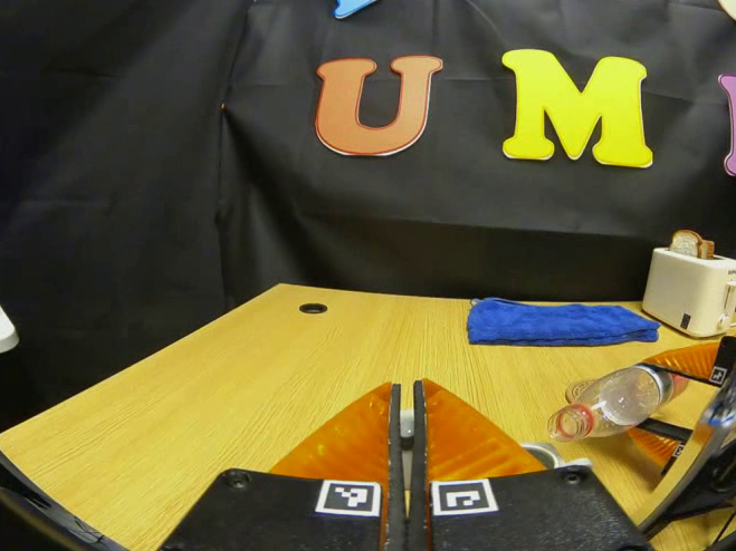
Pixel (203, 297) is less than 40 centimetres from camera, true? Reply YES or NO.
Answer:
NO
What distance is pixel (467, 309) from the camera at (cm)? Leave out the unit.
Answer:
67.2
Estimate, in the real 3D scene, the distance from pixel (219, 28) to pixel (467, 309). Give it in cm. Leave out the unit.
Answer:
105.5
Would pixel (194, 189) be more than 100 centimetres from the camera in this shot? Reply YES or NO.
Answer:
NO
Tell me how far it is between pixel (203, 297) and pixel (194, 189). Give it in cm. Leave out the unit.
Answer:
30.9
From the camera, how far is pixel (219, 28) (cm)? Leave out the unit.
Answer:
70.5
